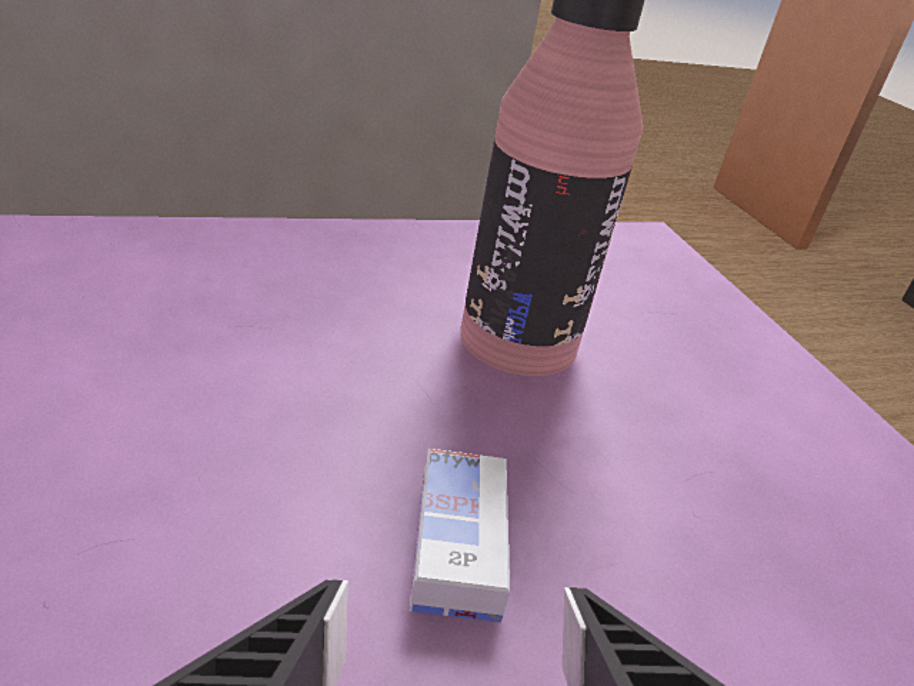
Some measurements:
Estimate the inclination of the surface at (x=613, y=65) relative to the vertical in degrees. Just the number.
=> 25
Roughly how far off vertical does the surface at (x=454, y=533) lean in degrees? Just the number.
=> 90
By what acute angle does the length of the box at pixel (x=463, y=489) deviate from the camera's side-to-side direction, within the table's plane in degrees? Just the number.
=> 88
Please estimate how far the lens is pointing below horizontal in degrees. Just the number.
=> 34
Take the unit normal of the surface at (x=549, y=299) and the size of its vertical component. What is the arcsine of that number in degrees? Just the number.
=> 0
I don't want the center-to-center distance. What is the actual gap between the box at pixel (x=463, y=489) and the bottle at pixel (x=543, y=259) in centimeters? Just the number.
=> 6.8
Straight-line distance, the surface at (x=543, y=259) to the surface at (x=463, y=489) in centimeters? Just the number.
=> 9.6
